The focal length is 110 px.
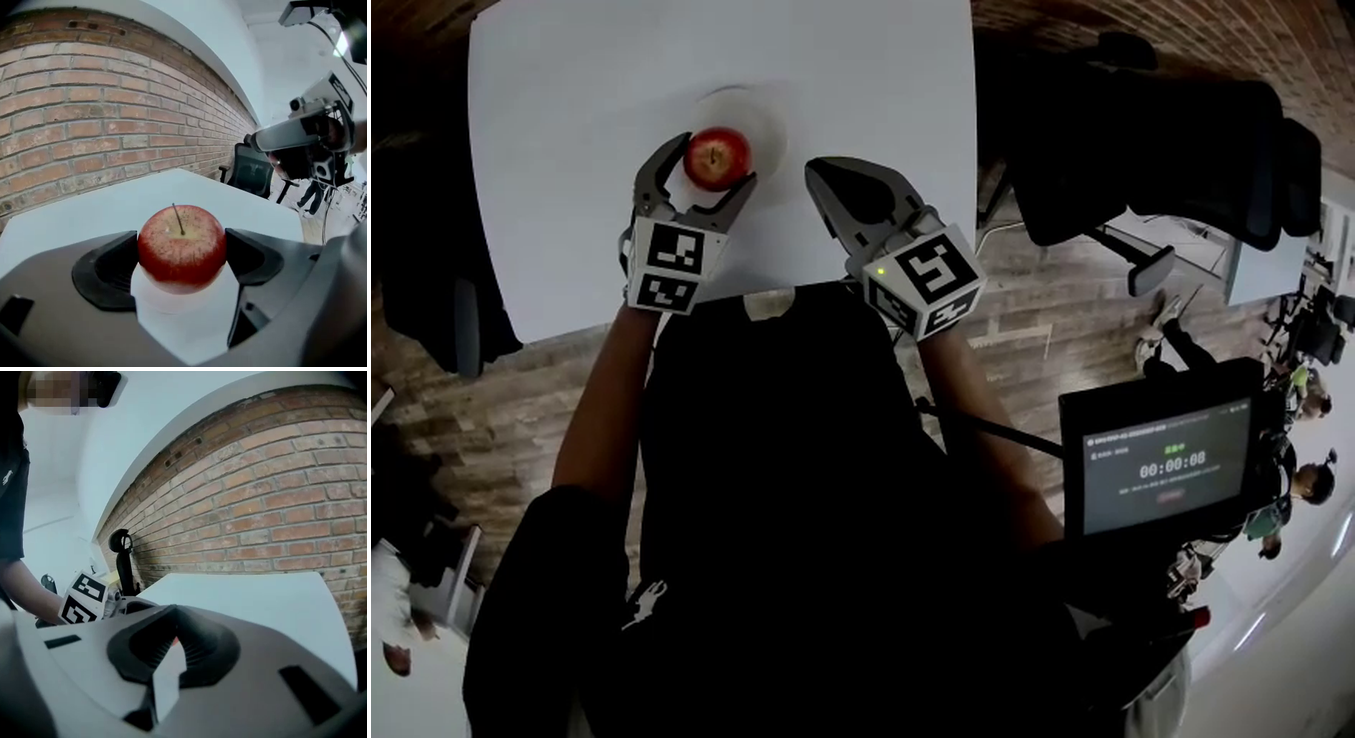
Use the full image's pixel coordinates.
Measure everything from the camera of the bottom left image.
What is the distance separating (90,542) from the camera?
5.553 ft

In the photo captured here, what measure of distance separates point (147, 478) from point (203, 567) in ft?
1.99

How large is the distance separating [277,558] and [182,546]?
17.40 inches

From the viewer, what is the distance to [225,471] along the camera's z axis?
1.089 ft

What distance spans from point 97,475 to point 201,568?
1099 millimetres

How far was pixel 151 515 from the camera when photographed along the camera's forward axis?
2.101ft

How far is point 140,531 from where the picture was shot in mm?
770

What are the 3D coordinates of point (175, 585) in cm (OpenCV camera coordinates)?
(-3.9, 16.2, 55.3)

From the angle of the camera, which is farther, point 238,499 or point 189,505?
point 189,505

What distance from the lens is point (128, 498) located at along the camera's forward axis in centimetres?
72.2

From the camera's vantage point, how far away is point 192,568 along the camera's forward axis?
0.60 meters

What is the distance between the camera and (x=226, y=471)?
33.0 cm

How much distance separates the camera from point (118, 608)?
187 millimetres

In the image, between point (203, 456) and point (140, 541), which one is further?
point (140, 541)

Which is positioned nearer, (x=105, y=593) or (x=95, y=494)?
(x=105, y=593)

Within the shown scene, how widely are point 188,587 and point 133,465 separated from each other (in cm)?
66.2

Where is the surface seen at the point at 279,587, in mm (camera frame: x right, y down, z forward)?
(317, 110, 282)

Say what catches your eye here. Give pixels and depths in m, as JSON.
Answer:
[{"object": "bare worktop", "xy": [264, 593], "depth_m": 0.295}, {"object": "brick wall", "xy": [277, 500], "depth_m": 0.272}]
